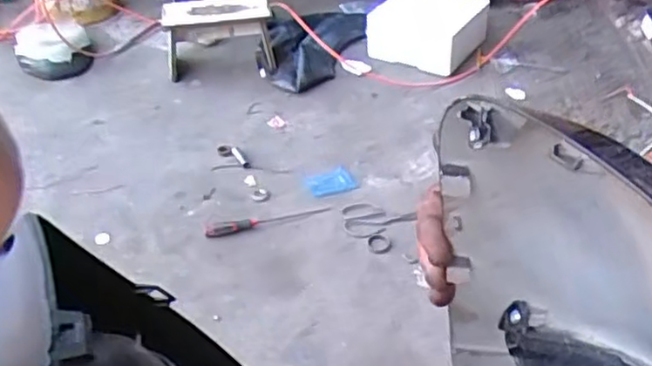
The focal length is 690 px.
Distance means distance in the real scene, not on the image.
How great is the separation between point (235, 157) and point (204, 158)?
8.8cm

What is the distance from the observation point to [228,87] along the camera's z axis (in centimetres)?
214.9

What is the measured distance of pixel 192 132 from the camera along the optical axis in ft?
6.402

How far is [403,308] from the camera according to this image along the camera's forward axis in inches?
56.20

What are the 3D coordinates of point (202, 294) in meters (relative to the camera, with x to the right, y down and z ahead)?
(-0.256, 0.230, 1.428)

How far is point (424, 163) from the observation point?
5.805 feet

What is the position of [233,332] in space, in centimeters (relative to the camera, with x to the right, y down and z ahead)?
(-18.1, 29.2, 134.7)

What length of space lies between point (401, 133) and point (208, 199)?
53.9cm

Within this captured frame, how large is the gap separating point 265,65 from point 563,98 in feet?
3.051

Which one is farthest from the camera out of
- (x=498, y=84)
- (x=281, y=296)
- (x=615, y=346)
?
(x=498, y=84)

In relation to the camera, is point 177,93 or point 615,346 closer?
point 615,346

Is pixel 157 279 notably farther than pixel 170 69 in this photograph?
No

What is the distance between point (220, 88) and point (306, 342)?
1048 millimetres

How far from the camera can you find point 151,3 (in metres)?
2.721

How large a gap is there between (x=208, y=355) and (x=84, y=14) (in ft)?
8.209

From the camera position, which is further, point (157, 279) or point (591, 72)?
point (591, 72)

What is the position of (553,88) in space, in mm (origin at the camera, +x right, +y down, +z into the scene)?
(685, -284, 2058)

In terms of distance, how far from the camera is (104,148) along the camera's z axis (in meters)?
1.862

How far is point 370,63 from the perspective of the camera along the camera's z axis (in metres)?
2.241

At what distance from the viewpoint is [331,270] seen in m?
1.519

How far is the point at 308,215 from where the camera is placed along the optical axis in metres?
1.646

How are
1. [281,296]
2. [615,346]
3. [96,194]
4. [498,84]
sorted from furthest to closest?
[498,84] > [96,194] > [281,296] > [615,346]

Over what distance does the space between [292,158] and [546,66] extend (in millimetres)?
868
